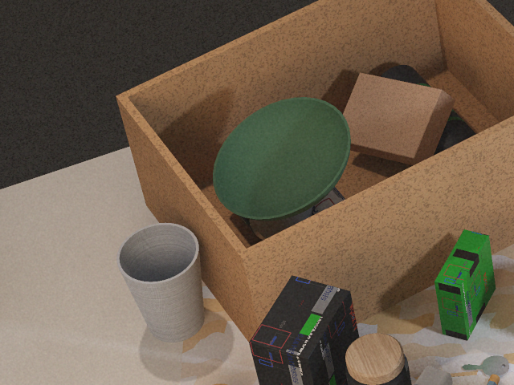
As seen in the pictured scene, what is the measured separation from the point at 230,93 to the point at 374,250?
291mm

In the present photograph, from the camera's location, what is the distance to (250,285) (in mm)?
2257

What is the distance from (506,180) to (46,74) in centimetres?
177.3

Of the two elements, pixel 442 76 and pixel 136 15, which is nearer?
pixel 442 76

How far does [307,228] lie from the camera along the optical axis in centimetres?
224.9

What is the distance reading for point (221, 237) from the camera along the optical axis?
7.455ft

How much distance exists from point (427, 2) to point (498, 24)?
0.523ft

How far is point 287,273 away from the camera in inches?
89.46

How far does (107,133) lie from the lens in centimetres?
385.5

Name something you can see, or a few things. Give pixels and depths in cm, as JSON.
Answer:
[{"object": "jar", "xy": [377, 362], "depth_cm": 212.7}, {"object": "box", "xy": [465, 285], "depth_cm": 228.6}]

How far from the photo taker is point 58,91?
395.4 centimetres

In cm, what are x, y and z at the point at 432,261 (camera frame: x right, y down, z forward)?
(18.5, 7.2, 236.9)

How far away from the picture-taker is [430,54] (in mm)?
2612

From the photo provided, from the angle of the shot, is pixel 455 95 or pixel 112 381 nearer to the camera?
pixel 112 381

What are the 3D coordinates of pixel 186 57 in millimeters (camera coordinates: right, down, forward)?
(-124, -239, 3964)

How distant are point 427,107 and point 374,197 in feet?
0.715

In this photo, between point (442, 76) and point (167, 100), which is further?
point (442, 76)

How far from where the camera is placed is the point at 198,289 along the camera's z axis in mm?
2361
